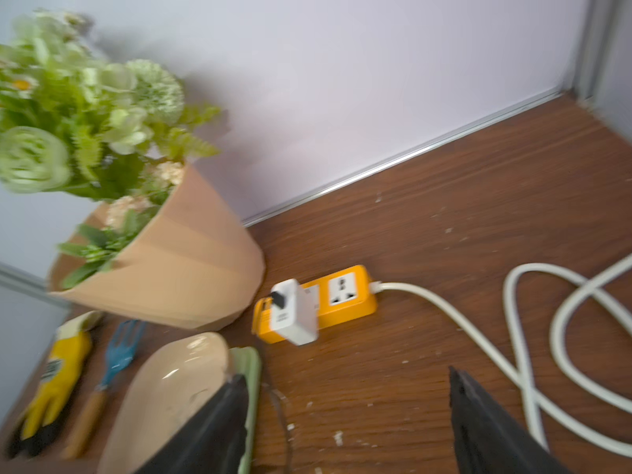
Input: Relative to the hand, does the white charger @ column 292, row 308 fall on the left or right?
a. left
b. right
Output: a
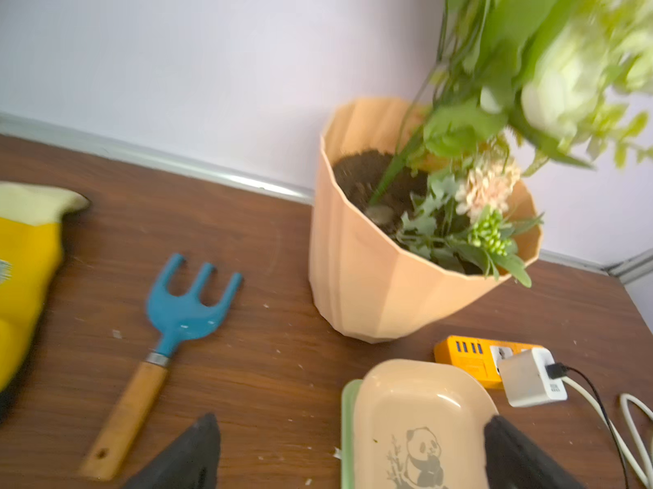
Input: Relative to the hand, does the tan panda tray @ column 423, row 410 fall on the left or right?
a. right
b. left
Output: a
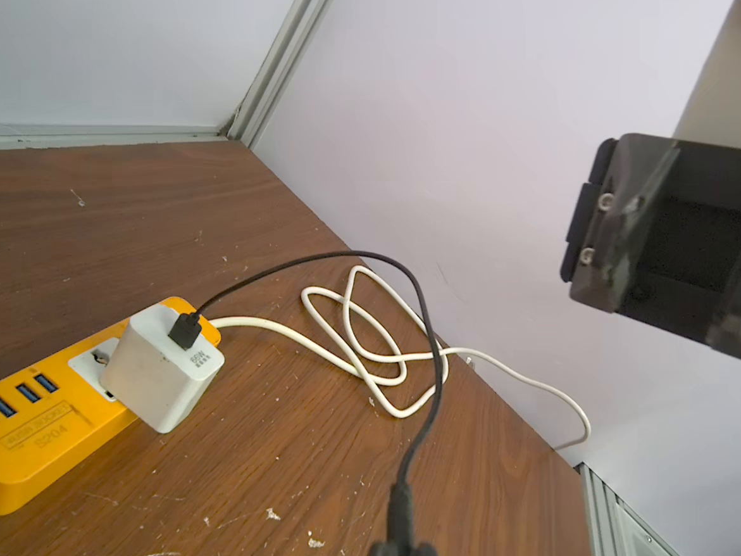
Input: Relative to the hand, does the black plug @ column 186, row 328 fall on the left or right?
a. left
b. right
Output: a
